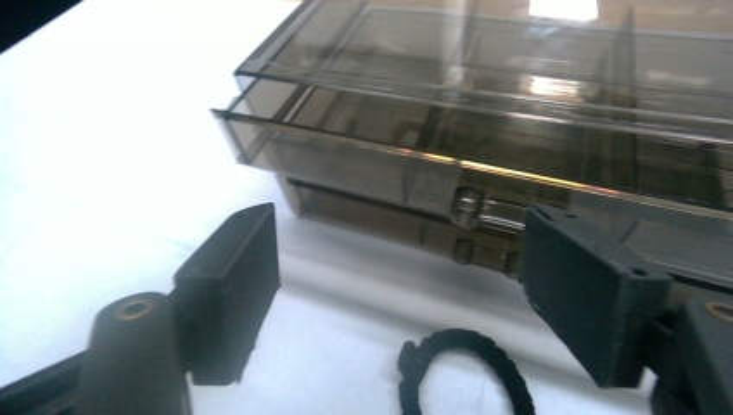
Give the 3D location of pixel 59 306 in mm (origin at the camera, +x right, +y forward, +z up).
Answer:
(-177, 216, -58)

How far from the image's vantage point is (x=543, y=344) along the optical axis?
176 millimetres

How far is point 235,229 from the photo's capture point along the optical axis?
0.085 m

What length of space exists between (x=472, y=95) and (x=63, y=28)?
50.7cm

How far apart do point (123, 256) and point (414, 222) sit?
7.12 inches

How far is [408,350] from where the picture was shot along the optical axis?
0.565ft

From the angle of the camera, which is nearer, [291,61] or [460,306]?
[291,61]

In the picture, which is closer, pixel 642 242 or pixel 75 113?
pixel 642 242

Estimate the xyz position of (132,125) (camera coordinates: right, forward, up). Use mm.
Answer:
(-193, 309, 67)

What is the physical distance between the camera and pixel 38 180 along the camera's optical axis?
0.281 meters

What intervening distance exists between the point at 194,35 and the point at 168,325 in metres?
0.408

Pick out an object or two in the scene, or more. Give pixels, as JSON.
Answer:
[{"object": "small latch", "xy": [467, 208]}, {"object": "black hair tie", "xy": [464, 370]}]

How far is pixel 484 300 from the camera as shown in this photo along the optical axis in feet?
0.628

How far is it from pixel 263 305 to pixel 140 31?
1.435 feet

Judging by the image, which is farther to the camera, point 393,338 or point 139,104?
point 139,104

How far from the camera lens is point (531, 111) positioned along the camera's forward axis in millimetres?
123

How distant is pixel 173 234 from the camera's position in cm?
23.8

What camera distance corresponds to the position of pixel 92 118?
0.320m
